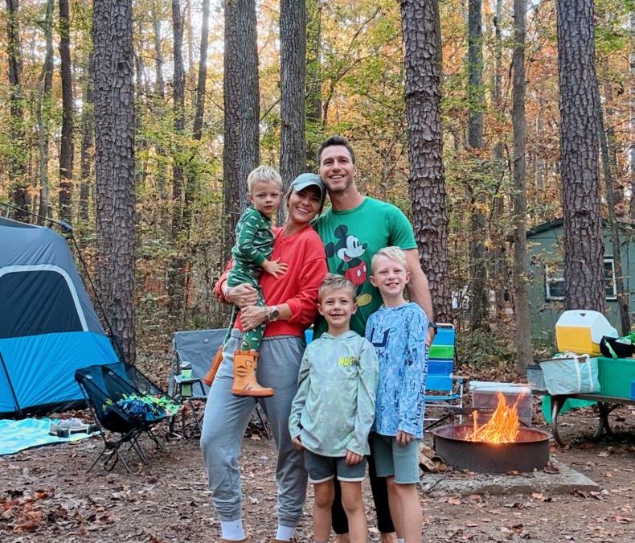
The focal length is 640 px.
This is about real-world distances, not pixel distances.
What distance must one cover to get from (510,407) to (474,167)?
6570mm

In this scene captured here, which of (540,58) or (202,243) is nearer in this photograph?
(202,243)

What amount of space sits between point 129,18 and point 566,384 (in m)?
6.56

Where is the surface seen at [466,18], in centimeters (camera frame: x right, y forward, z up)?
(544, 2342, 921)

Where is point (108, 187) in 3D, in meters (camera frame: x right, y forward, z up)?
(-2.98, 9.18, 1.21)

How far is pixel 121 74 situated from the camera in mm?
7992

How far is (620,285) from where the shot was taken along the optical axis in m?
13.7

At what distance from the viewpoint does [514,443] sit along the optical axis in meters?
4.60

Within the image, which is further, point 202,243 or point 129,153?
point 202,243

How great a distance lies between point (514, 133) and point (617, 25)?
2461mm

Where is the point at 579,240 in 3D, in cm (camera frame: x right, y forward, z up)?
(301, 738, 35)

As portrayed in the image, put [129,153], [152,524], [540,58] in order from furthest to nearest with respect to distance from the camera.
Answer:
[540,58]
[129,153]
[152,524]

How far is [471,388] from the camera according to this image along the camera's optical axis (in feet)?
18.5

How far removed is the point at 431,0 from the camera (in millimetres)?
6629

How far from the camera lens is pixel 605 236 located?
14.4 metres

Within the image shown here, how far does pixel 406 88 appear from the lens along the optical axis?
665cm

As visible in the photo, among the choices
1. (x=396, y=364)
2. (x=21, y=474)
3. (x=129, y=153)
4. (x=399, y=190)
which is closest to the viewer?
(x=396, y=364)

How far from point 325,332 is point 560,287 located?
13585mm

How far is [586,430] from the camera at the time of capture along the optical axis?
6.41 meters

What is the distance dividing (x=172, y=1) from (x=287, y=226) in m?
18.0

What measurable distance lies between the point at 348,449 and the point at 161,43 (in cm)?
2431

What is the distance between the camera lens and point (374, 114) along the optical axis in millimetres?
11727
